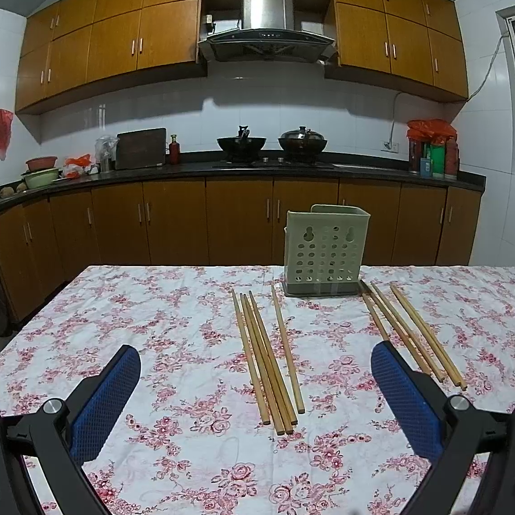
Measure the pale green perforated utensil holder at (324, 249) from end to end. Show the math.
Actual size ≈ 16.0 cm
Edges: (324, 296), (328, 204)
Apparent size = √((328 − 324)² + (296 − 204)²) = 92 px
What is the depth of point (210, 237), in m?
1.637
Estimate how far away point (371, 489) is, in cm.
16.2
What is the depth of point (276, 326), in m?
0.391
